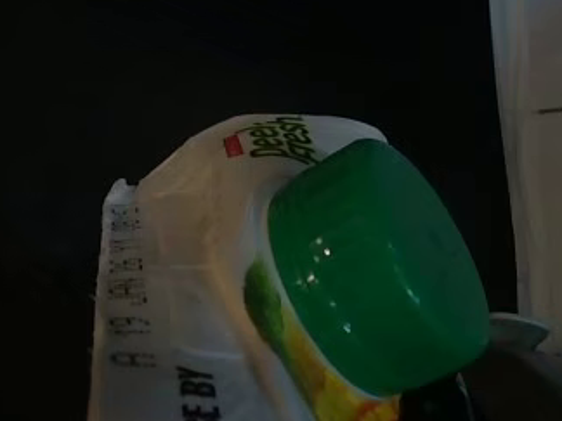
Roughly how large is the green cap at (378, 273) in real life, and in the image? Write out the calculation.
Physical size ≈ 2.6 cm
Edges: (317, 164), (436, 378)
Size in pixels = √((436 - 317)² + (378 - 164)²) = 245 px
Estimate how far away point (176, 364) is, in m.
0.067
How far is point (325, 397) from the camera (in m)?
0.070
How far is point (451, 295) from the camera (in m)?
0.072
